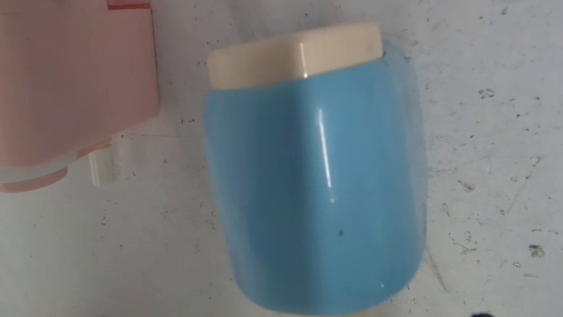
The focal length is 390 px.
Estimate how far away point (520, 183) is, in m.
0.149
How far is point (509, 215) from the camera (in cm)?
15.3
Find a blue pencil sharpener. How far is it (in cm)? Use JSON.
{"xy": [309, 175], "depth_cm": 8.8}
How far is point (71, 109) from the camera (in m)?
0.143
